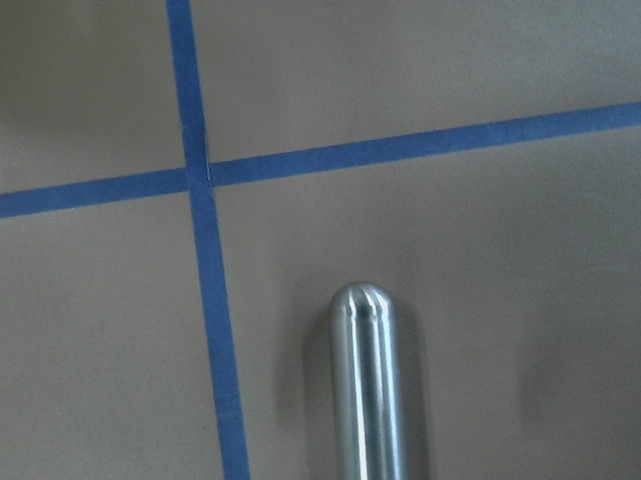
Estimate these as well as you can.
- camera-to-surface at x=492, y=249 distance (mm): 183
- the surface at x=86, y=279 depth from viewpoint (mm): 183
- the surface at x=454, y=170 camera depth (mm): 186
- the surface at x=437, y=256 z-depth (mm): 183
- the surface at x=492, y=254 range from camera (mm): 183
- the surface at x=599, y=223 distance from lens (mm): 184
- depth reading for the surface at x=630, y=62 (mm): 190
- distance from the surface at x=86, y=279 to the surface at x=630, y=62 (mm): 236
